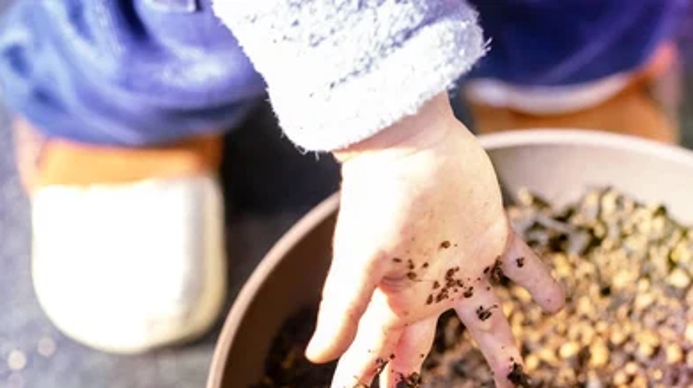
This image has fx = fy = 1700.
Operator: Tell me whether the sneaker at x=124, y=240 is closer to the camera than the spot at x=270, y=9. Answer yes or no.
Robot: No
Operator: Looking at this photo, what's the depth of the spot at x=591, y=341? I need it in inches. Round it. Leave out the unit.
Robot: 20
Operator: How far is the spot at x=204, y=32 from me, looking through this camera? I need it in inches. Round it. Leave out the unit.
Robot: 20
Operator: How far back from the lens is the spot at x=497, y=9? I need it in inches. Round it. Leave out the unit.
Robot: 22
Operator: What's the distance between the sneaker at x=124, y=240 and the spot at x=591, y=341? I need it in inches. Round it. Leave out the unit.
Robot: 7
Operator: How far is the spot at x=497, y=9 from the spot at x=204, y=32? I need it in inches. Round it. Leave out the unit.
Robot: 4
